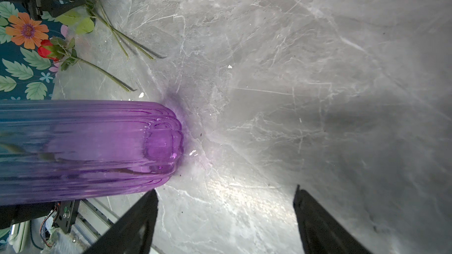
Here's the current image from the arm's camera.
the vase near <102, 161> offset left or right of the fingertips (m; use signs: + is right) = -0.117
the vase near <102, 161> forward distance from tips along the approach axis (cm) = 5.8
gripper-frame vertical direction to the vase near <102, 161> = down
